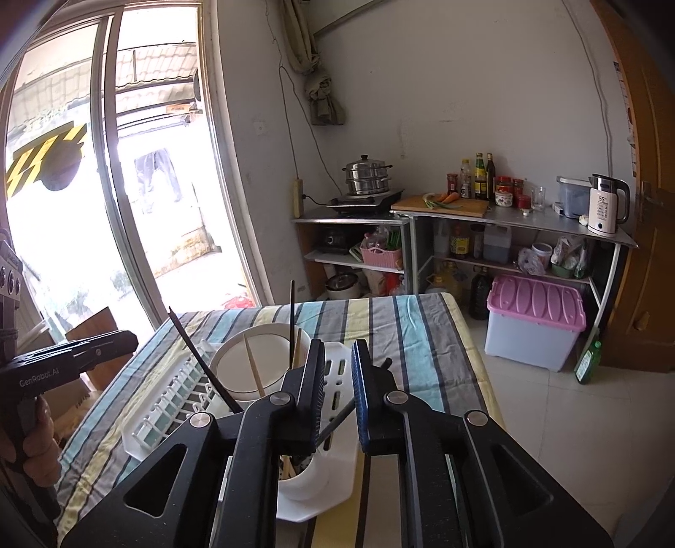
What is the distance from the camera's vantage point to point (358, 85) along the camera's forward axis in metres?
1.33

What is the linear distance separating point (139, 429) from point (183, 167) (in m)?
3.16

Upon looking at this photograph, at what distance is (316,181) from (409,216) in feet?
2.51

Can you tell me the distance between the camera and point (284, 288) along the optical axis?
5.334ft

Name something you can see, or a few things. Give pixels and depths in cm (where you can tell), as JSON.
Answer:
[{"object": "cutting board", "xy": [471, 208], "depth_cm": 100.4}, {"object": "steel steamer pot", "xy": [366, 176], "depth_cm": 131.7}, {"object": "white kettle", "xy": [606, 205]}]

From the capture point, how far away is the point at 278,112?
1276 mm

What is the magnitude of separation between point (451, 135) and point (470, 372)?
1.38m

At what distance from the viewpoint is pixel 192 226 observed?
2.94 m

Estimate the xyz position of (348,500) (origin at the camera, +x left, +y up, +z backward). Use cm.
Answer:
(-1.4, -23.6, -20.8)

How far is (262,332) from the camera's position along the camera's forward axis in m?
0.39

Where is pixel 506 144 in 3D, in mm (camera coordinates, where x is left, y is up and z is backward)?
(-916, 740, -1019)

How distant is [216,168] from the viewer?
1249 millimetres

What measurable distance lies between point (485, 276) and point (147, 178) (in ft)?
10.44

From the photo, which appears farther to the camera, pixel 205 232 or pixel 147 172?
pixel 205 232

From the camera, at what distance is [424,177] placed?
1.41 meters

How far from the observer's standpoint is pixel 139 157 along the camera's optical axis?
198.5 cm

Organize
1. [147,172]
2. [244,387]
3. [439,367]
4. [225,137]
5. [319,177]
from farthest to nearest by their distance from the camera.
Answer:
[147,172] → [319,177] → [225,137] → [439,367] → [244,387]

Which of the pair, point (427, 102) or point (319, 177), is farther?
point (319, 177)
